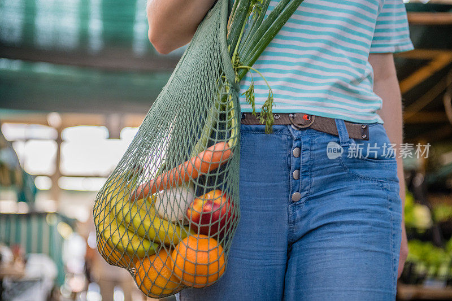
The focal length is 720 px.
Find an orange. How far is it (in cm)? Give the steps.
Position in the image: (198, 261)
Endpoints: (172, 261), (224, 260)
Apparent span = sqrt((224 - 172)^2 + (261 - 260)^2) = 52 px
Physical span: about 7.5 cm
Distance = focal length * physical span / apparent span = 720 * 7.5 / 52 = 103.8 cm
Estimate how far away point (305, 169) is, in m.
1.14
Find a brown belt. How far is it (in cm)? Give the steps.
Position in the image: (312, 123)
Endpoints: (242, 114), (368, 131)
Apparent span = sqrt((368 - 242)^2 + (131 - 114)^2) = 127 px
Physical span: about 20.2 cm
Distance = focal length * physical span / apparent span = 720 * 20.2 / 127 = 114.5 cm
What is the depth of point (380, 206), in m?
1.16
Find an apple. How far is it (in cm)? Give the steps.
Position in the image: (211, 213)
Endpoints: (194, 230), (226, 196)
Apparent span = sqrt((226 - 194)^2 + (230 - 196)^2) = 47 px
Physical span: about 6.8 cm
Distance = focal length * physical span / apparent span = 720 * 6.8 / 47 = 104.2 cm
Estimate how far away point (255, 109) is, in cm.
114.4
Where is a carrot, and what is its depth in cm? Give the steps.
Position in the image: (187, 170)
Endpoints: (131, 197), (230, 148)
Apparent span = sqrt((230 - 131)^2 + (197 - 148)^2) = 110 px
Physical span: about 16.1 cm
Distance = focal length * physical span / apparent span = 720 * 16.1 / 110 = 105.4 cm
